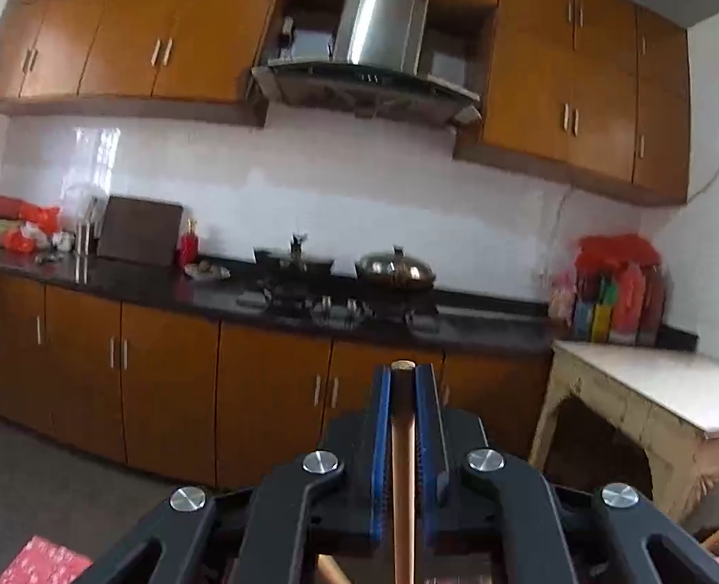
What is the true 3D distance from the spot at <588, 79> to the spot at <43, 166>? (in metres) 2.69
What's the camera depth reading for the spot at <588, 79>? (in metres) 1.46
Work out how far the spot at <485, 386> is from the camera's viewpoint. (in metres) 1.42
What is the direct line distance between the spot at <620, 258> and the spot at <262, 32>? (in metres) 1.81
From this vantage point, how far off is the spot at <620, 258>? (in metres) 1.70
Range to the spot at <567, 279>? (in metres) 1.88
Find the distance between the spot at <262, 32> and the camera. (in metres) 1.39
